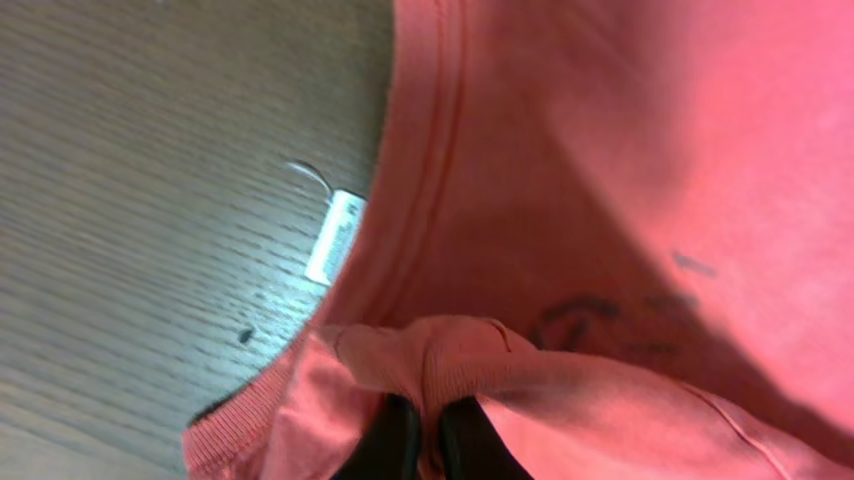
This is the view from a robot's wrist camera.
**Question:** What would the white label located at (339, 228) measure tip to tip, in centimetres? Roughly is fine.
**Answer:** Around 3cm long.

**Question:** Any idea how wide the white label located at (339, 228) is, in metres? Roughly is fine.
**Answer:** About 0.01m across.

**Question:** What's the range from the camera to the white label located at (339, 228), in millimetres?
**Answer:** Depth: 145mm.

